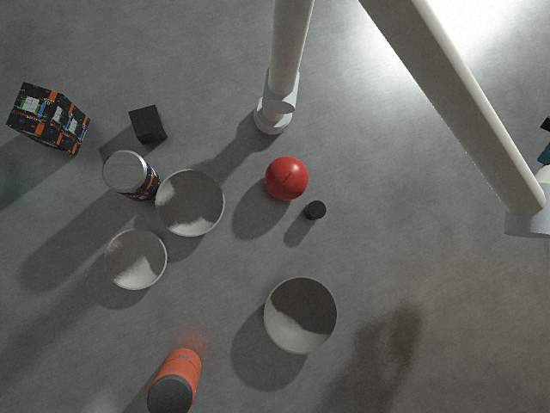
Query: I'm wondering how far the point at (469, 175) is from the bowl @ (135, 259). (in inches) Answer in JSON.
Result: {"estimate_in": 26.7}
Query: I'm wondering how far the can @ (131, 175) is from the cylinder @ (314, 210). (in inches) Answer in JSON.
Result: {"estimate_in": 12.4}
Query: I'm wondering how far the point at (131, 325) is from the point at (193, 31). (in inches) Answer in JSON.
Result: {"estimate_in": 22.2}
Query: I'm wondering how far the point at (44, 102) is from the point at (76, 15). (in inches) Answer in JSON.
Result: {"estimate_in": 9.7}
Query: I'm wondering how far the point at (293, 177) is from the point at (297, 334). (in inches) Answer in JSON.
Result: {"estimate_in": 11.2}
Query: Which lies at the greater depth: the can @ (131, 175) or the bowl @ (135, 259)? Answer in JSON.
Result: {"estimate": "bowl"}
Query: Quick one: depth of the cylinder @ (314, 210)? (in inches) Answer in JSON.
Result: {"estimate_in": 26.1}
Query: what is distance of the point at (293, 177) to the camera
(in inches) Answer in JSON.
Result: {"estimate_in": 24.9}
